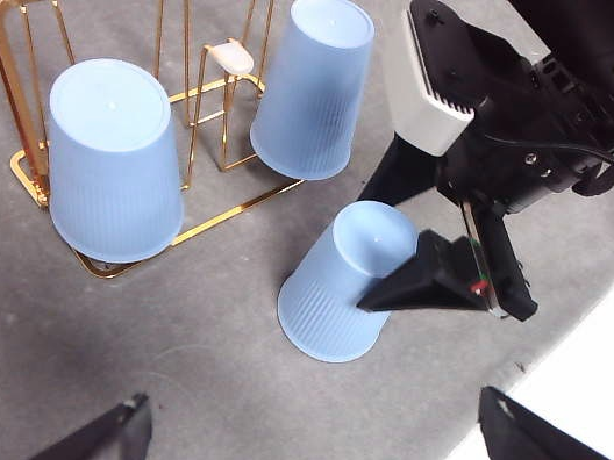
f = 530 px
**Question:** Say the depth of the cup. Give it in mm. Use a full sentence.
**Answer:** In this image, the depth of the cup is roughly 315 mm.

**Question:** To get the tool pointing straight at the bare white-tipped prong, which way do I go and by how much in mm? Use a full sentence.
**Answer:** Lining the jaws up with the bare white-tipped prong requires a translation of 52 mm left and 87 mm up.

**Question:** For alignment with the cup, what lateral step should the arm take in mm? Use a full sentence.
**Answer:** The horizontal offset in the image from the tool tip to the cup is 15 mm right.

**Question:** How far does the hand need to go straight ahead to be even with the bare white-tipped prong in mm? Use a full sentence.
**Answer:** The bare white-tipped prong lies ahead of the gripper tips, along the gripper axis, by 231 mm.

